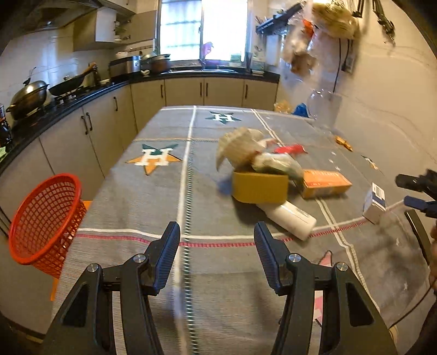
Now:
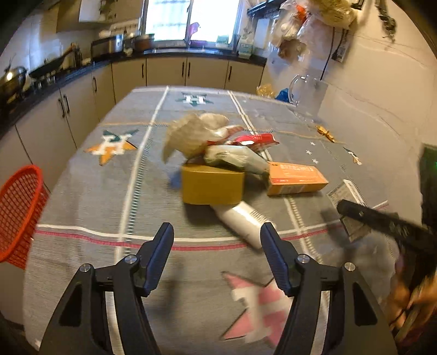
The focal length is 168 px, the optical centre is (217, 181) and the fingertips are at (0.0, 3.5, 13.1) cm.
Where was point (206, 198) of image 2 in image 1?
[259, 198]
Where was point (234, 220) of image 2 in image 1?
[283, 217]
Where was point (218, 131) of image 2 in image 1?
[261, 143]
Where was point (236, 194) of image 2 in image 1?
[283, 194]
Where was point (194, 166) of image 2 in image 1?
[244, 172]
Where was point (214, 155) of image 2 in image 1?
[261, 163]
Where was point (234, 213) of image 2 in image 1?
[282, 210]
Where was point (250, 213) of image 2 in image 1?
[296, 210]
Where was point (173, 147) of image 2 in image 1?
[225, 157]
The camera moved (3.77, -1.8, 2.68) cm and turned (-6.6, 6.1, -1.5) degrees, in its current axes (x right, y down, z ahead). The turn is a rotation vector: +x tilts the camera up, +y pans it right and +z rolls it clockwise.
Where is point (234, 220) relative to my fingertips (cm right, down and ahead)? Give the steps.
In image 1: (283, 217)
Lens distortion: too large to triangulate
Estimated depth ≈ 16.2 cm
Right of the camera = (x - centre x) · depth / focal length = (234 - 217) · 16.2 / 168 = 1.6 cm
Down from the camera = (y - centre y) · depth / focal length = (220 - 181) · 16.2 / 168 = 3.8 cm
Offset = (right, down, depth) - fingertips = (1.6, 3.8, 16.2) - (0.0, 3.5, 13.1) = (1.6, 0.3, 3.1) cm
Between the fingers? no
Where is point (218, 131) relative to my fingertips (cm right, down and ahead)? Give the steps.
In image 1: (261, 143)
Lens distortion: too large to triangulate
Estimated depth ≈ 20.4 cm
Right of the camera ≈ 0.1 cm
Down from the camera ≈ -6.3 cm
Offset = (right, down, depth) - fingertips = (0.1, -6.3, 20.4) - (0.0, 3.5, 13.1) = (0.1, -9.8, 7.3) cm
Between the fingers? no
